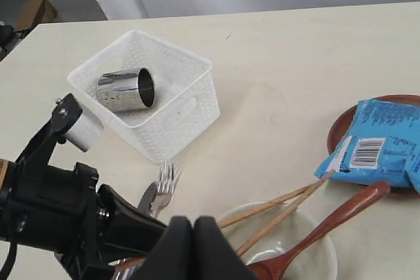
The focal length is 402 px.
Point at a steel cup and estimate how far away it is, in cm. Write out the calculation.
Position in the image: (125, 91)
Edges: (122, 71), (128, 111)
Size in the image = √((128 - 122)² + (111 - 71)²) = 40 px
Real size ≈ 6.4 cm
Depth = focal length · real size / size in the image = 402 · 6.4 / 40 = 64.3 cm
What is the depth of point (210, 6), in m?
1.121
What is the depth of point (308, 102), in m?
0.559
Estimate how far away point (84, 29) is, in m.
0.958
